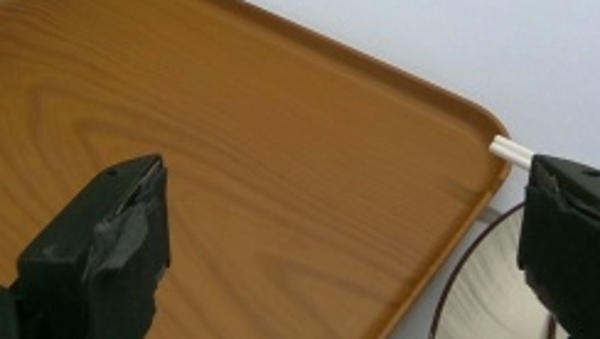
Which of the two, point (121, 67) or the thin white stick @ (512, 151), is further from the camera? Answer: point (121, 67)
What's the spatial distance between the thin white stick @ (512, 151) and point (183, 232)? Answer in cm. Round it. Answer: 16 centimeters
Point (8, 173) and point (384, 47): how much farther off is the second one? Answer in cm. Round it. Answer: 4 centimeters
For this image, determine the depth of point (276, 138). Answer in cm. Round it. Answer: 27 centimeters
Would you say point (173, 136) is behind point (183, 232), depth-wise, from the camera's view? Answer: yes
